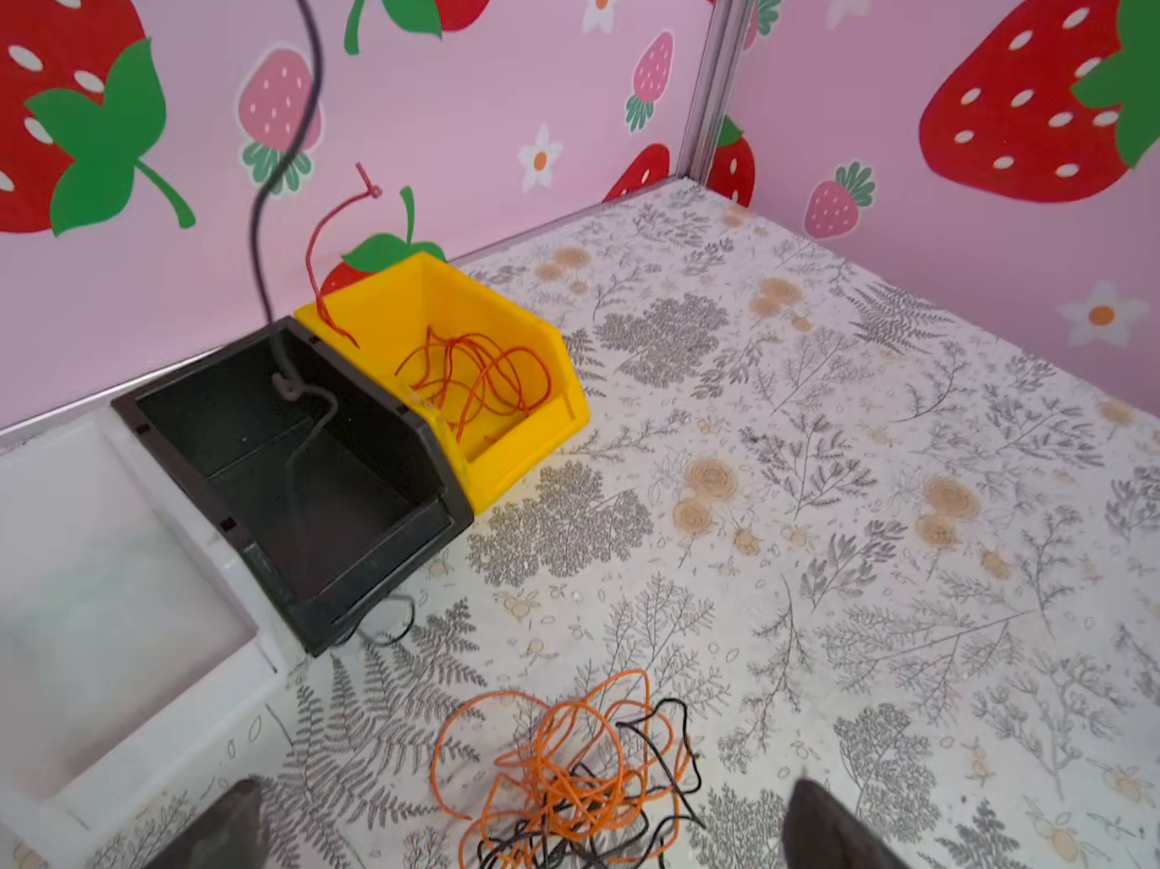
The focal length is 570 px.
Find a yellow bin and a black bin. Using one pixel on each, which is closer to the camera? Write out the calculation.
Yellow bin: at (415, 299), depth ≈ 45.8 cm
Black bin: at (336, 521), depth ≈ 38.2 cm
Comparison: 38.2 < 45.8
Answer: black bin
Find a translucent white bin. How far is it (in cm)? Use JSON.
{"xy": [93, 641], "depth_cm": 32.2}
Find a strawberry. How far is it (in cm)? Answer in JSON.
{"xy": [1047, 116], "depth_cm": 51.7}
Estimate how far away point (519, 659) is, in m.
0.332
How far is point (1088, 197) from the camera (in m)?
0.520
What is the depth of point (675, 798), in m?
0.292
